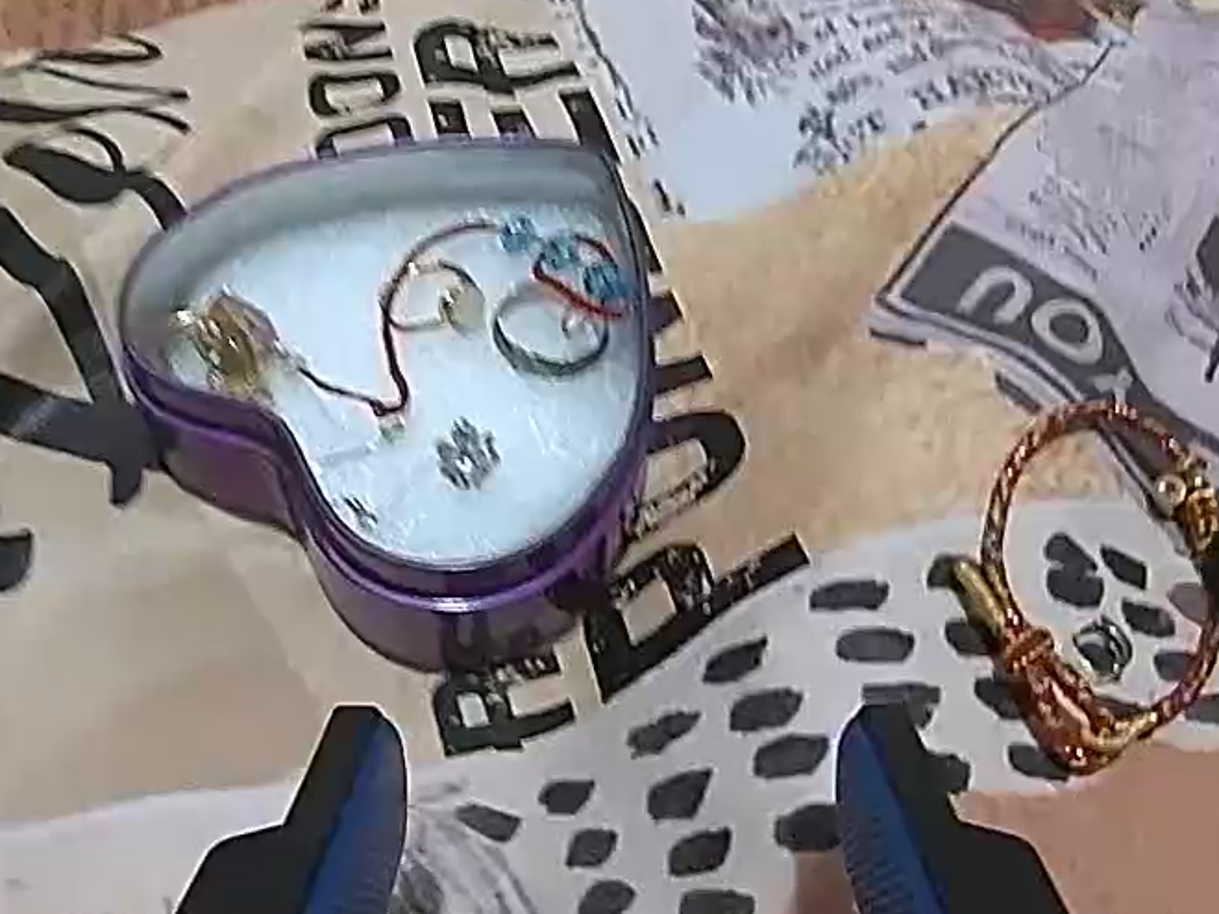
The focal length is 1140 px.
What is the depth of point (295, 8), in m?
0.367
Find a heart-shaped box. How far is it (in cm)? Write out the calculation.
Pixel: (452, 465)
Edge pixels: (161, 447), (651, 372)
Size in pixels = √((651 − 161)² + (447 − 372)²) = 496 px
Real size ≈ 9.1 cm
Distance = focal length × real size / size in pixels = 1140 × 9.1 / 496 = 20.9 cm
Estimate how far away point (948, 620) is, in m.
0.169
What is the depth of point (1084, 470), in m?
0.192
